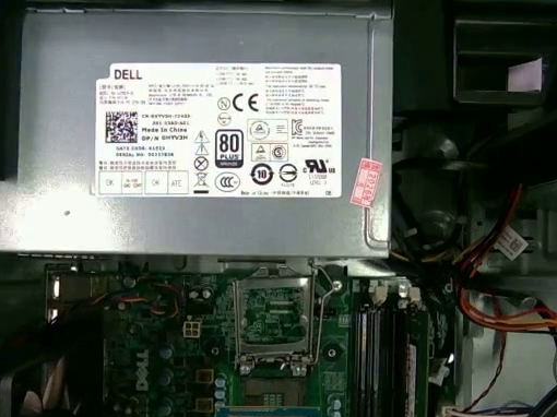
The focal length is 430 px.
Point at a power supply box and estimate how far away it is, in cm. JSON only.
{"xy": [212, 131], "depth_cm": 13.6}
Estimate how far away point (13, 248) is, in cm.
13.4
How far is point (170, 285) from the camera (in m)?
0.277
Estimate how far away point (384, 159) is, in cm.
13.6
